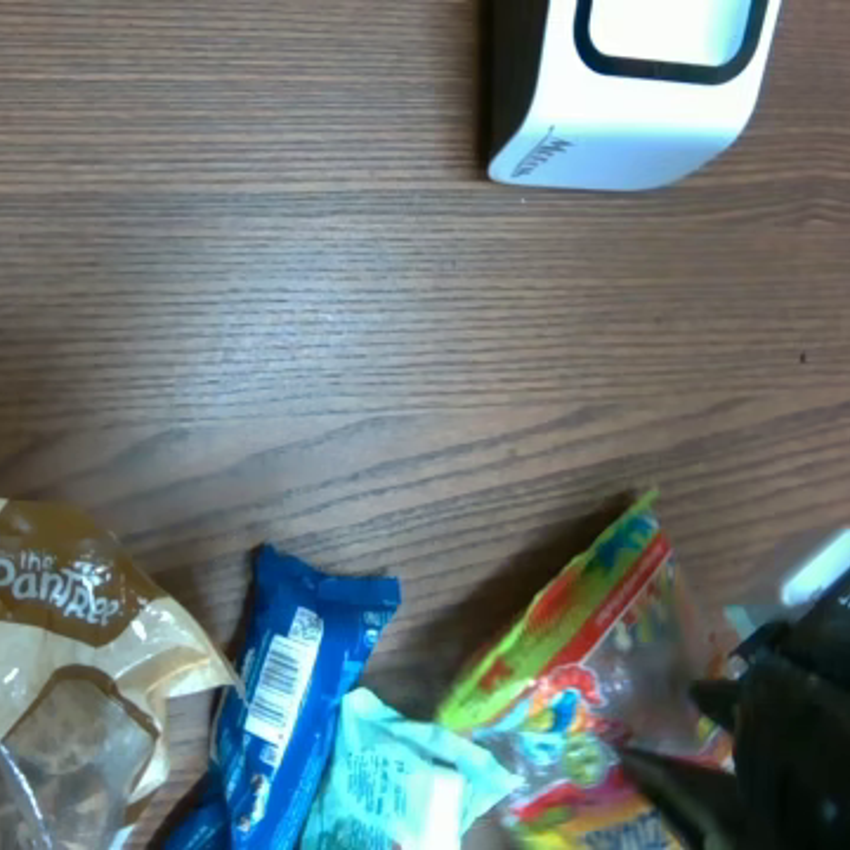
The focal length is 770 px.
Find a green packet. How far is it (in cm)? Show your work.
Location: (412, 782)
Endpoints: (330, 768), (482, 813)
Span in the image = √((482 - 330)² + (813 - 768)²) = 159 px
True span ≈ 5.9 cm
Distance = focal length × true span / span in the image = 770 × 5.9 / 159 = 28.6 cm
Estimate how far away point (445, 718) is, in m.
0.30
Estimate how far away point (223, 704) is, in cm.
29.5
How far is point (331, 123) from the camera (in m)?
0.31
